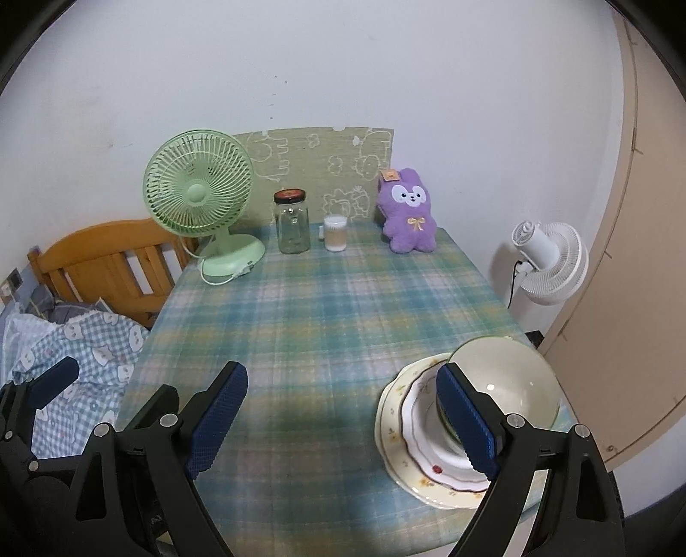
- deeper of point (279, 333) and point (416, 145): Point (416, 145).
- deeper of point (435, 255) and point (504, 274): Point (504, 274).
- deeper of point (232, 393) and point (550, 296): Point (550, 296).
